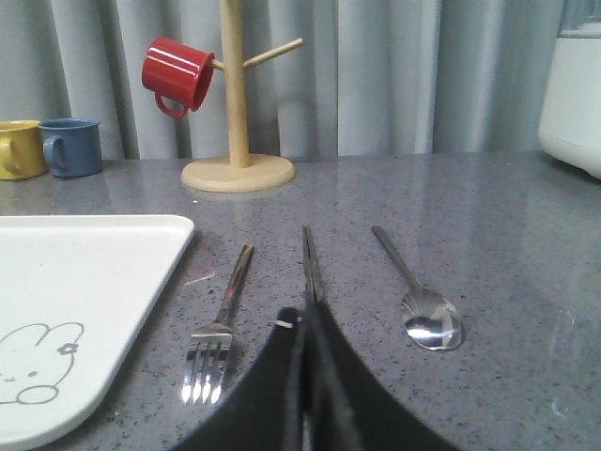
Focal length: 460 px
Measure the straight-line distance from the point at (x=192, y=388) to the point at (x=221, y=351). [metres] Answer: Around 0.025 m.
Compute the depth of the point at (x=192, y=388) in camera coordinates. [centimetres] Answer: Maybe 24.5 cm.
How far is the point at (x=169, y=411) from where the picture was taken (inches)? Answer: 9.1 in, roughly.
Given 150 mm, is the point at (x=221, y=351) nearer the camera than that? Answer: no
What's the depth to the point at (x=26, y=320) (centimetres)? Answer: I'd estimate 30.4 cm.
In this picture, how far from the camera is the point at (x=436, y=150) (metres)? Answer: I'd say 0.734 m.
